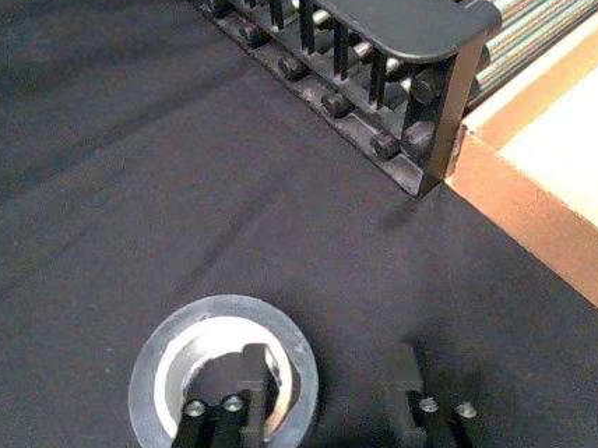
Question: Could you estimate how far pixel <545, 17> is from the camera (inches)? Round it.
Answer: ~8 inches

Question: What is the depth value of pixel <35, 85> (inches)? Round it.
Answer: ~11 inches

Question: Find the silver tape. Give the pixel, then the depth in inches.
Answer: <224, 374>, 8 inches

